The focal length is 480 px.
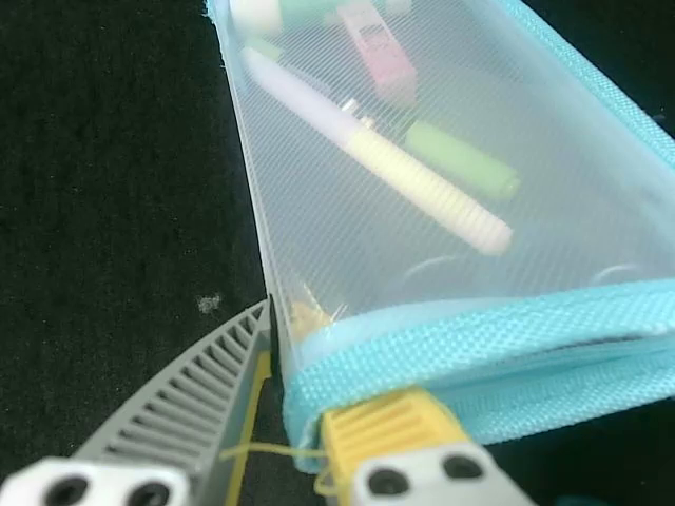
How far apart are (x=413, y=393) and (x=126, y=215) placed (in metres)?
0.187

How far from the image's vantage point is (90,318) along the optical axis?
23.1 cm

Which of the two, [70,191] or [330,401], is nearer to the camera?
[330,401]

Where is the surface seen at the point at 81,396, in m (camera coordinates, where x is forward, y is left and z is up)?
(0.231, 0.117, -0.072)

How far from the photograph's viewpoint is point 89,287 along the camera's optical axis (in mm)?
231

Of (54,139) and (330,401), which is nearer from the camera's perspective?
(330,401)

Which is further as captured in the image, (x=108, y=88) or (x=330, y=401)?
(x=108, y=88)

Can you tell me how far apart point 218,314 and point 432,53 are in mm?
152

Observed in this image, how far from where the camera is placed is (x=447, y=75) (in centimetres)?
19.9

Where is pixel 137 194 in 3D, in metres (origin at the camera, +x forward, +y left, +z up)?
(0.232, 0.091, 0.025)

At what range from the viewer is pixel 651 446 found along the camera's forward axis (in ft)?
0.727

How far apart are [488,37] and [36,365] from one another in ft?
0.835

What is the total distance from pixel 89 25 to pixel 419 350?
23.4 cm

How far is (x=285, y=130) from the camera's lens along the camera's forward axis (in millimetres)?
195

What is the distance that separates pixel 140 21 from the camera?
0.235m

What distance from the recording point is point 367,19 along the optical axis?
208mm

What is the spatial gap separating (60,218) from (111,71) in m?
0.076

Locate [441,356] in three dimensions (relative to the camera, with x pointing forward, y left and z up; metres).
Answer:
(0.091, -0.022, -0.021)

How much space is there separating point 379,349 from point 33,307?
20.5 centimetres

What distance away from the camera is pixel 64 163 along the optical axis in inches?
9.16

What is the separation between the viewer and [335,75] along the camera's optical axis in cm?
20.0
